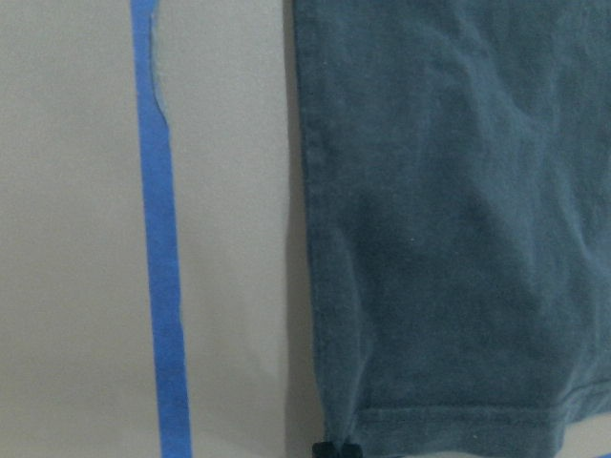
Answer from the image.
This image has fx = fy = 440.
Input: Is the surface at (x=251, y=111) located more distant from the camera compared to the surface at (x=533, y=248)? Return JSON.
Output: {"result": false}
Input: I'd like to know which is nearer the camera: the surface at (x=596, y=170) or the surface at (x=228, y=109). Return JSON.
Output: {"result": "surface at (x=228, y=109)"}
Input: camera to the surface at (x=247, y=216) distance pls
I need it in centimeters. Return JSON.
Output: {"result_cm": 15.8}
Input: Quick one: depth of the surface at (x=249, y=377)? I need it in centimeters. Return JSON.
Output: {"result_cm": 15.9}
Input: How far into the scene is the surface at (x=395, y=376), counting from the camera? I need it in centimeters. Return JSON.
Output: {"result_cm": 16.6}
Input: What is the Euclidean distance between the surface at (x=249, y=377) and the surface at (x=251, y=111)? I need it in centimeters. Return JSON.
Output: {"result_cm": 9.5}
